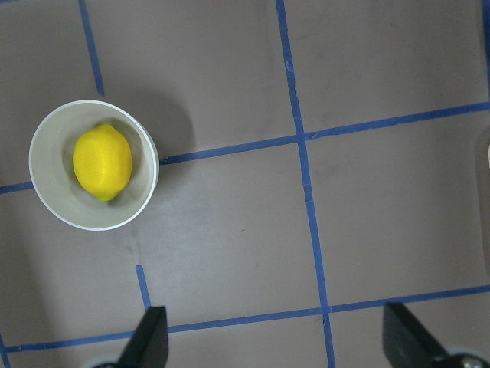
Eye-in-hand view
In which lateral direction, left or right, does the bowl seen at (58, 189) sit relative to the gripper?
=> Going by the photo, left.
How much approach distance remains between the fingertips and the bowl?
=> The bowl is 281 mm ahead.
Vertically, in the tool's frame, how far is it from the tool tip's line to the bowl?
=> 20 mm up in the tool frame.
